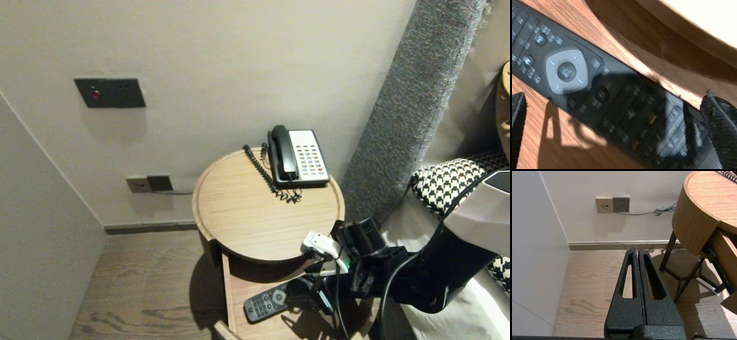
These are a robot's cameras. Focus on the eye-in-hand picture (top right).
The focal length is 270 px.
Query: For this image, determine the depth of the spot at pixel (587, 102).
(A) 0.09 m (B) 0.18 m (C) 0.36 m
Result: (B)
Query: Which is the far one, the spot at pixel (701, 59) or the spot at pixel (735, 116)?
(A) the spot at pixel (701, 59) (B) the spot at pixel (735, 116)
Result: (A)
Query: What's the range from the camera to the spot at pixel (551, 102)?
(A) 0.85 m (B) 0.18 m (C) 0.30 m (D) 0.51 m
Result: (B)
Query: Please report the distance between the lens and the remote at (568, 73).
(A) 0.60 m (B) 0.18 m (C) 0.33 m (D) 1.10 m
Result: (B)
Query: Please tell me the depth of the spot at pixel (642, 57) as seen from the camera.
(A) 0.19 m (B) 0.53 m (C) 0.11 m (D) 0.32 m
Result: (A)
